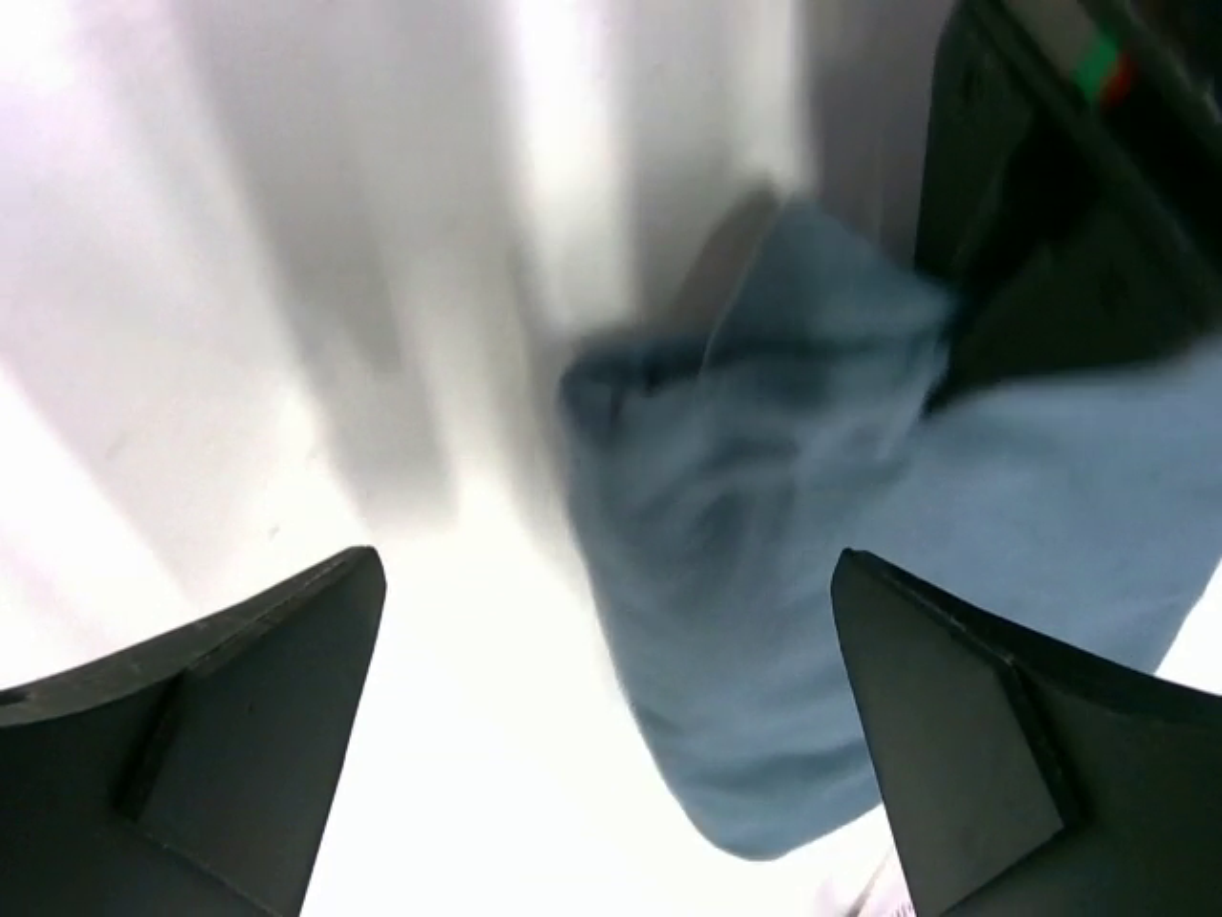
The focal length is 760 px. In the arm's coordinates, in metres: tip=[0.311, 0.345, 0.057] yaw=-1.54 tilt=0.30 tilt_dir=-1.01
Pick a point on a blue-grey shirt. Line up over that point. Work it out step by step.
Blue-grey shirt: at (764, 574)
Spot straight below the gripper: (564, 443)
Error right in the picture ≈ 0.048 m
Error up in the picture ≈ -0.040 m
Picture right, in the arm's axes = (cos(yaw), sin(yaw)) = (cos(-1.54), sin(-1.54)) = (0.031, -1.000)
Picture up, in the arm's axes = (-sin(yaw), cos(yaw)) = (1.000, 0.031)
Move = error right × picture right + error up × picture up = 0.048 × (0.031, -1.000) + (-0.040) × (1.000, 0.031) = (-0.039, -0.049) m
New position = tip + move = (0.311, 0.345) + (-0.039, -0.049) = (0.272, 0.296) m
Length of the move = √((-0.039)² + (-0.049)²) = 0.063 m
Lined up to begin with (within 0.02 m)? 0.063 ≥ 0.02, so no
